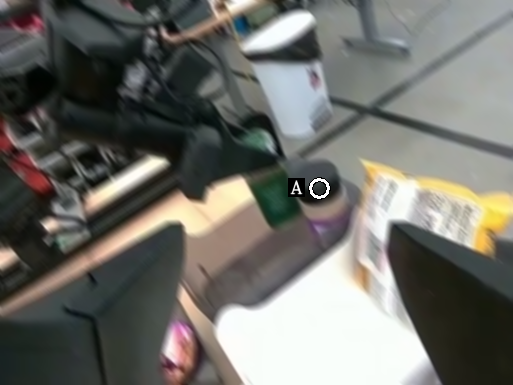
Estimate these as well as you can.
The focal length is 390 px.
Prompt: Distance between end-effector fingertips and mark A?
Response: I'd put it at 0.266 m.

